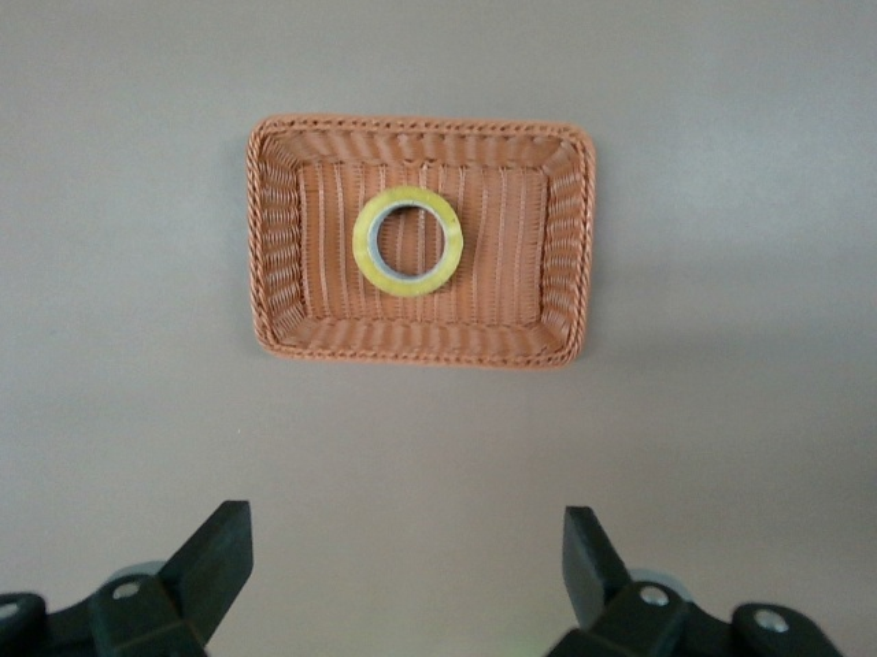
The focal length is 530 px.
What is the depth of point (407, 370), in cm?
62.5
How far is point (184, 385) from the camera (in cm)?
63.5
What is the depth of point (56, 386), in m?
0.639
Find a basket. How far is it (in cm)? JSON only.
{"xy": [515, 178], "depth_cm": 58.1}
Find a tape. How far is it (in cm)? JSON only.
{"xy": [398, 284], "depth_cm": 56.1}
